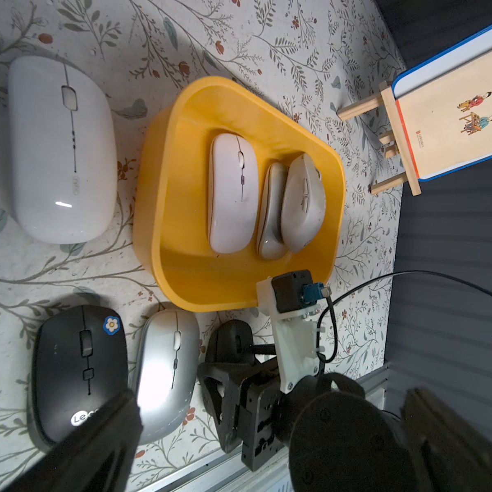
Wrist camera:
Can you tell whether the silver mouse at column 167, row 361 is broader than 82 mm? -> No
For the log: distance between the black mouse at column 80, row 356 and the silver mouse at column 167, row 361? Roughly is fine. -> ~7 cm
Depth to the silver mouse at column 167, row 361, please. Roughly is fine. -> ~23 cm
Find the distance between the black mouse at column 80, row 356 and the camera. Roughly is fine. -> ~19 cm
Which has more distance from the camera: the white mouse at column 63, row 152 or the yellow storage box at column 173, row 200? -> The yellow storage box
